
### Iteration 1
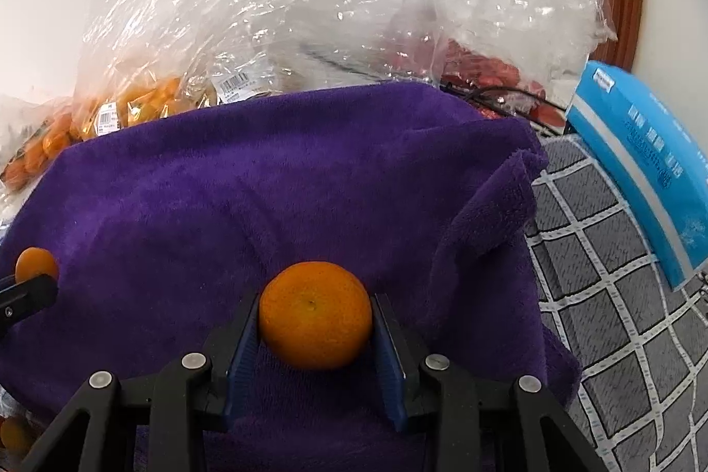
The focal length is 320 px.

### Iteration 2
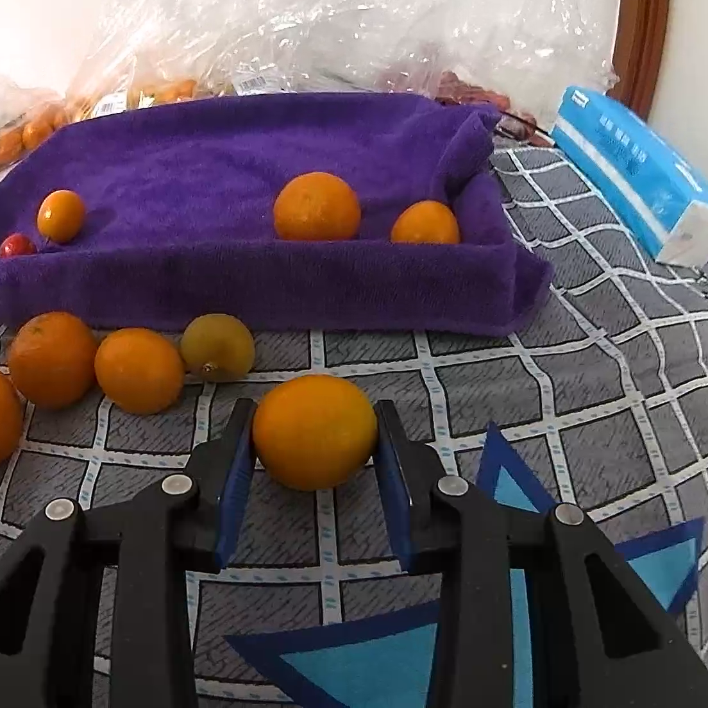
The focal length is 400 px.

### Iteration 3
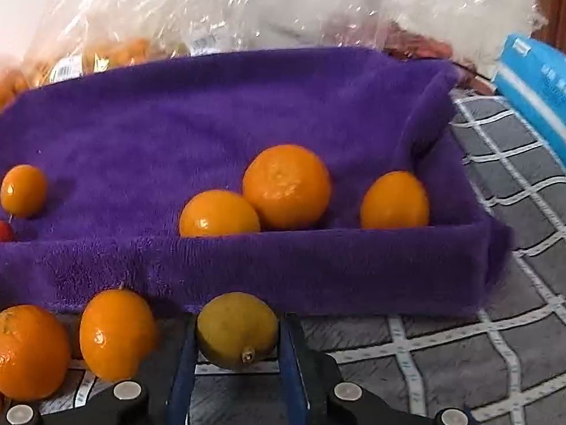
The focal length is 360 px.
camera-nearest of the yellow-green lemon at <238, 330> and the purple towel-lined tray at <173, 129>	the yellow-green lemon
